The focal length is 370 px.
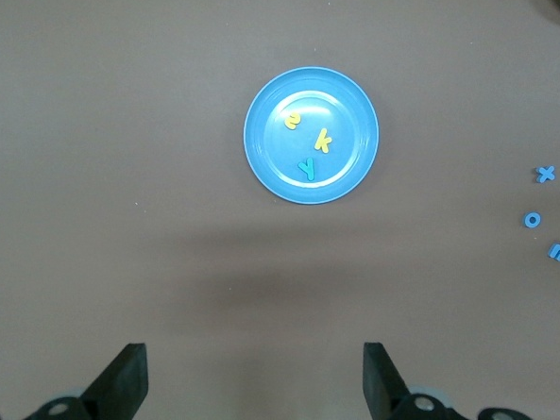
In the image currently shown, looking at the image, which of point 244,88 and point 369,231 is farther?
point 369,231

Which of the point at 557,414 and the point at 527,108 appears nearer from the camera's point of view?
the point at 527,108

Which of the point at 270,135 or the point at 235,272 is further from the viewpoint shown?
the point at 235,272

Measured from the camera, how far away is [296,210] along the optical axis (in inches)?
22.80

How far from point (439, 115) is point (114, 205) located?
1.715 ft

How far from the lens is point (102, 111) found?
1.806 feet

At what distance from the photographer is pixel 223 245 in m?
0.59

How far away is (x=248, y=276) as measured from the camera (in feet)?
1.96

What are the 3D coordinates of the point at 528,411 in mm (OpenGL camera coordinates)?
(443, -359, -645)

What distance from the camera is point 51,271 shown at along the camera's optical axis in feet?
1.94

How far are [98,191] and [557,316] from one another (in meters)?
0.79

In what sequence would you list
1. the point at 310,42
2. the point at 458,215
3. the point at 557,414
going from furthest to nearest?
the point at 557,414
the point at 458,215
the point at 310,42

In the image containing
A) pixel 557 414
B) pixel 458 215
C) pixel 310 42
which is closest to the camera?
pixel 310 42

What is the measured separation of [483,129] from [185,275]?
52.2 centimetres

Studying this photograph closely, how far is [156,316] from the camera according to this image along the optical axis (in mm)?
607

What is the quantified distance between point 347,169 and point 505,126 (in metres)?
0.25

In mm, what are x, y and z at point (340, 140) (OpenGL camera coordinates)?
(91, 105, -553)

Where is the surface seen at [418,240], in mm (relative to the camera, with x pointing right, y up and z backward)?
(225, -49, -590)

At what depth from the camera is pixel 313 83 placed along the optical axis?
1.758 feet

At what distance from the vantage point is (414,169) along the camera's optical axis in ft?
1.87

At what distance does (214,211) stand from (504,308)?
0.51 m

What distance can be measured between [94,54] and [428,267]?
0.61m

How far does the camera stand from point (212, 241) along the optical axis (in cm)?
58.6
